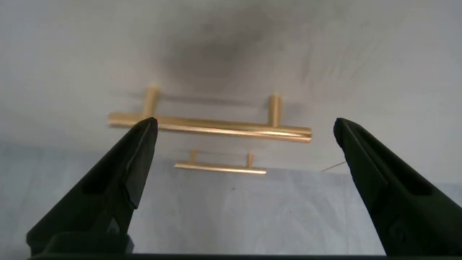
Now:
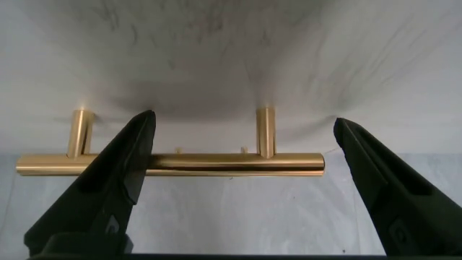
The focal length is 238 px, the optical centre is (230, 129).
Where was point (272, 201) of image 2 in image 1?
[270, 213]
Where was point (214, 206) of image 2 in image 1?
[216, 213]
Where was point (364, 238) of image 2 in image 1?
hidden
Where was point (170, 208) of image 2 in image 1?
[175, 211]
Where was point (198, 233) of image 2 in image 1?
[199, 237]
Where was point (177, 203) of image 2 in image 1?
[183, 207]
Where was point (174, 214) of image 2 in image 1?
[178, 217]
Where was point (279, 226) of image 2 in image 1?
[274, 237]
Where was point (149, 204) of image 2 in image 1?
[156, 205]
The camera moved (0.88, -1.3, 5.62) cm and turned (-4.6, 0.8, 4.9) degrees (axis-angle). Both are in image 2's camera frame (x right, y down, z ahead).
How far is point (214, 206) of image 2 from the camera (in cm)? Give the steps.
Same point in image 1: (216, 213)
Lens distortion: small
With the camera's turn undone = (216, 213) rotated by (4.6, -0.8, -4.9) degrees = (219, 193)
Disparity in y = 193 - 206 = -13 px
Pixels from centre = 193 - 129 = 64 px
Depth = (focal length * move down - pixels from centre * move ahead) / disparity = (238 * (-1.3) - 64 * 5.62) / (-13) = (-309.4 - 359.68) / (-13) = -669.08 / (-13) = 51.5 cm
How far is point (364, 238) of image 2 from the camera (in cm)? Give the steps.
Same point in image 1: hidden, so can't triangulate
Depth by eye ≈ 50.8 cm
